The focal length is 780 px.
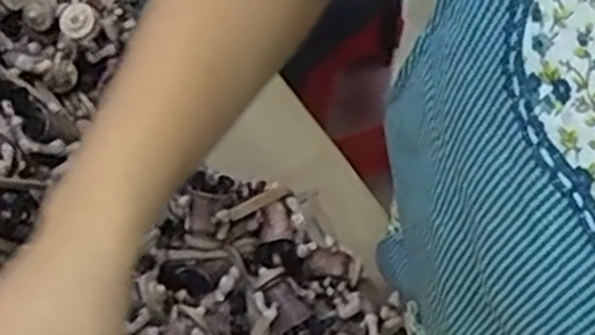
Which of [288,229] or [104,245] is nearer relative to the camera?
[104,245]

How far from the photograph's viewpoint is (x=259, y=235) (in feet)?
1.875

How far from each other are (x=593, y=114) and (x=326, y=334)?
1.156ft

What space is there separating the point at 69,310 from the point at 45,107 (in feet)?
0.894

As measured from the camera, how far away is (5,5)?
0.602 metres

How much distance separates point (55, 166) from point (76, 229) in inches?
9.04

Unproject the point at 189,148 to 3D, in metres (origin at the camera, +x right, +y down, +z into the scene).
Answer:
(-0.049, -0.009, 0.348)

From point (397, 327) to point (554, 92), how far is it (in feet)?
1.130

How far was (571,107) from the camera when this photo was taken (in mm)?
225

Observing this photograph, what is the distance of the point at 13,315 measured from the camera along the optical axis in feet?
0.994

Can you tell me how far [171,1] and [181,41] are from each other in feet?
0.073

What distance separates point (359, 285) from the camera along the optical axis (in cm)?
57.5

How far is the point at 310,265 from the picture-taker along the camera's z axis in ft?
1.863

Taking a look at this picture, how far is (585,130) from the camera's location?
0.734 ft

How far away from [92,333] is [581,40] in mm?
211

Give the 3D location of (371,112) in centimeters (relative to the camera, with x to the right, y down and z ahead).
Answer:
(13.0, -9.7, 140.2)

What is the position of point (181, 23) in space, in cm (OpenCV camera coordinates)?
(-5.3, -6.5, 35.3)

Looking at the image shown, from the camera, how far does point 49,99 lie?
0.553 m

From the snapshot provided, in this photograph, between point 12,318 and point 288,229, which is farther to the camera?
point 288,229

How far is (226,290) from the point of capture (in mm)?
551
